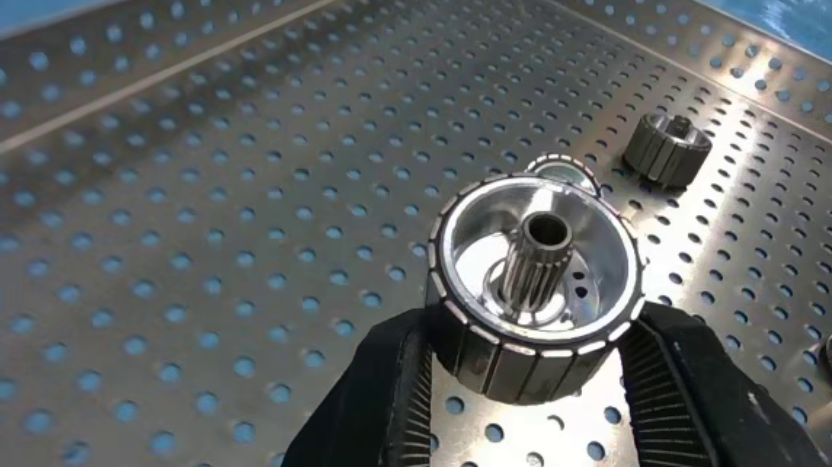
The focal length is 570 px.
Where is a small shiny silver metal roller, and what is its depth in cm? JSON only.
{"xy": [536, 287], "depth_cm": 9.2}
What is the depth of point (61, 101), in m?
0.234
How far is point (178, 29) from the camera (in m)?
0.266
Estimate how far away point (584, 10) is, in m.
0.399
